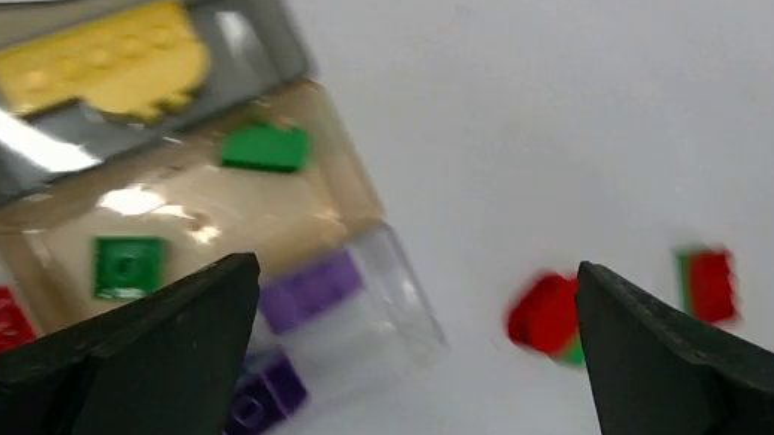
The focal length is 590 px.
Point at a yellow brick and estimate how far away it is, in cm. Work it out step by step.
Pixel: (97, 67)
Edge pixels: (7, 106), (204, 44)
Size in the image = √((204 − 7)² + (106 − 44)²) = 207 px
Real size ≈ 9.9 cm
Distance from the camera = focal length × real size / size in the image = 590 × 9.9 / 207 = 28.2 cm
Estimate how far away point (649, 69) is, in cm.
50.6
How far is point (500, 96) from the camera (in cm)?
43.5
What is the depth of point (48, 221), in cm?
30.1
